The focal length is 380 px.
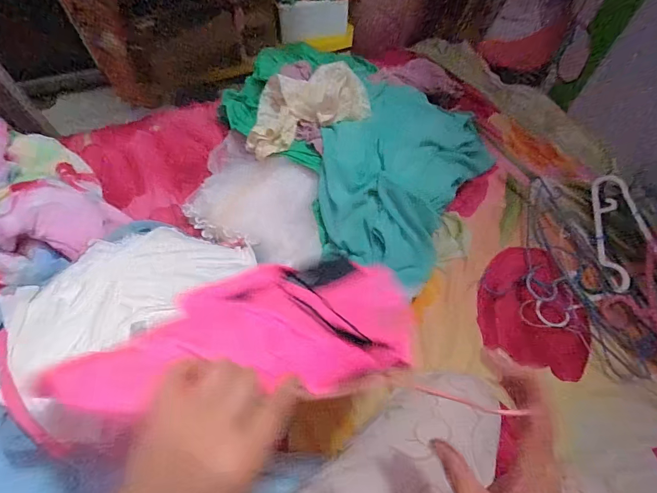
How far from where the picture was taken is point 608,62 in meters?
0.75

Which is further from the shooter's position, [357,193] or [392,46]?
[392,46]

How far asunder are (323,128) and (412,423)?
496mm

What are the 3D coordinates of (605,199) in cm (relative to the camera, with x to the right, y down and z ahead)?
(52.7, -9.0, 72.2)

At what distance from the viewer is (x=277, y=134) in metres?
0.70

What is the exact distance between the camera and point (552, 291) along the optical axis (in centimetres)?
66.8

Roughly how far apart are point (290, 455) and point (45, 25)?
63.58 inches

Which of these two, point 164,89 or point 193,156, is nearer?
point 193,156

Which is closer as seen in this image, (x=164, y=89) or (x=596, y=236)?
(x=596, y=236)

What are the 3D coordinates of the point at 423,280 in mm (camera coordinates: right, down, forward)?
(166, 58, 659)

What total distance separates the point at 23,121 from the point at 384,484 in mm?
1242

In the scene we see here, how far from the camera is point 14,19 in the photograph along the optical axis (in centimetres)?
125.4

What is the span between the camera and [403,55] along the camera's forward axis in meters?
1.01

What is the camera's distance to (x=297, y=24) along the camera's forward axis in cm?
170.1

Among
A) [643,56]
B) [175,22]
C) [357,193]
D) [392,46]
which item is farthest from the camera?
[175,22]

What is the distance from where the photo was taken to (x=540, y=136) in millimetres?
828

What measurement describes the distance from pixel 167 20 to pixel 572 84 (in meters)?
1.47

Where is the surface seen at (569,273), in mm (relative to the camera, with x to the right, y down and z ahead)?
(432, 49, 681)

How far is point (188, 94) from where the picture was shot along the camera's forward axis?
174.5 cm

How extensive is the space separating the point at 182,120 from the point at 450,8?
2.276ft

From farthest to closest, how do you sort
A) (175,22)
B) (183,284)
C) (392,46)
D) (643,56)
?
1. (175,22)
2. (392,46)
3. (643,56)
4. (183,284)

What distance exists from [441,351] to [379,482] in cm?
24.5

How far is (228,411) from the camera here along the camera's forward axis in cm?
21.7
